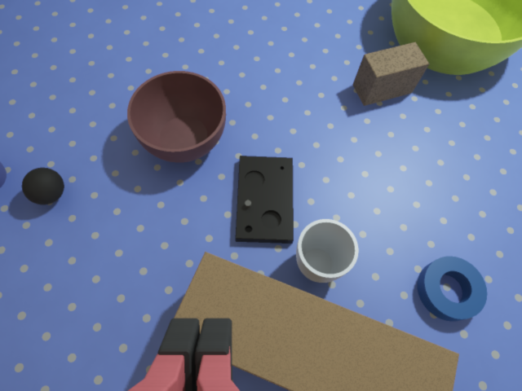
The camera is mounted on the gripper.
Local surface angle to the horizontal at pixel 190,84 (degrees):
82°
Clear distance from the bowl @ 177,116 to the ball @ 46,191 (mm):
90mm
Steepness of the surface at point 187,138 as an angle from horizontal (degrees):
0°
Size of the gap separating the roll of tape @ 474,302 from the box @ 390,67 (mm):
209mm
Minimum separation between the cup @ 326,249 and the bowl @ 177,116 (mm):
135mm
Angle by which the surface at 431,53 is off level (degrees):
75°
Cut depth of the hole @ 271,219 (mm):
6mm
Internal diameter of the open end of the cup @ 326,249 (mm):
50mm
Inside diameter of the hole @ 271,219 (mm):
21mm
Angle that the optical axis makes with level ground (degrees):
66°
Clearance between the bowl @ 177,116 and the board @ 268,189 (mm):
29mm
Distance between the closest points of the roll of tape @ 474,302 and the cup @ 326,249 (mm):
81mm
